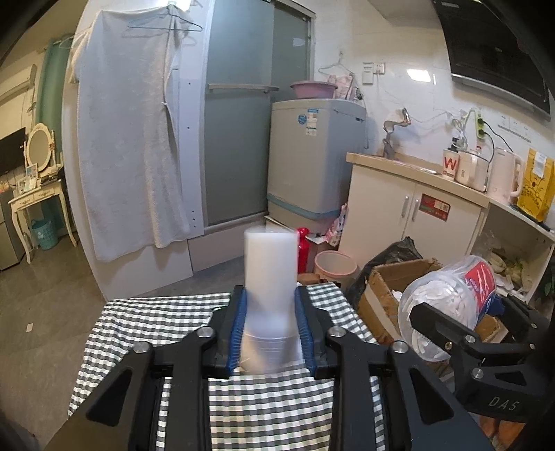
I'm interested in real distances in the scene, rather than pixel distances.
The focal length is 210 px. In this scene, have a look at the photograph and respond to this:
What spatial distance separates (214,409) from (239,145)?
1.28 metres

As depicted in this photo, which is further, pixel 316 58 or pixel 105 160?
pixel 316 58

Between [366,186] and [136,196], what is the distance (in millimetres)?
1133

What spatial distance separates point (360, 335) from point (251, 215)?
3.998 feet

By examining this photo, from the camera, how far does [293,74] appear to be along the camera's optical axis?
4.049ft

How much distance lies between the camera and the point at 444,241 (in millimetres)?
711

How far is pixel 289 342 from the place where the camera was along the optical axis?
110 mm

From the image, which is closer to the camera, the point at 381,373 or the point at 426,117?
the point at 381,373

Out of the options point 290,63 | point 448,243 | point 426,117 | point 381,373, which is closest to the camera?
point 381,373

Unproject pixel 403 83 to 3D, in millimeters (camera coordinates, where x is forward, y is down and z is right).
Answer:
(876, -973, 847)

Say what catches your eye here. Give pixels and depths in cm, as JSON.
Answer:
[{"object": "washing machine", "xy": [312, 160], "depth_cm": 105.8}, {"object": "pink bin", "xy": [334, 265], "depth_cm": 117.0}, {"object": "black bag", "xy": [388, 256], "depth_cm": 86.9}, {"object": "checked tablecloth", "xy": [263, 409], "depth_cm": 24.4}, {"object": "jar", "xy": [447, 298], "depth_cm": 9.0}]

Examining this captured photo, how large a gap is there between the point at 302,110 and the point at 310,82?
25.8 cm

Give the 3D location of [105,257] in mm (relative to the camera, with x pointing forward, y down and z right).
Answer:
(845, 96, -823)

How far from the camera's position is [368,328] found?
0.40 metres

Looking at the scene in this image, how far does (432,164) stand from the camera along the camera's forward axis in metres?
0.95

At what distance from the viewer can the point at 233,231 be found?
143.3 centimetres

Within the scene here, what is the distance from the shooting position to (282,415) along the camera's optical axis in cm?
23.6

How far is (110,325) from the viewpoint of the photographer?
1.078 ft
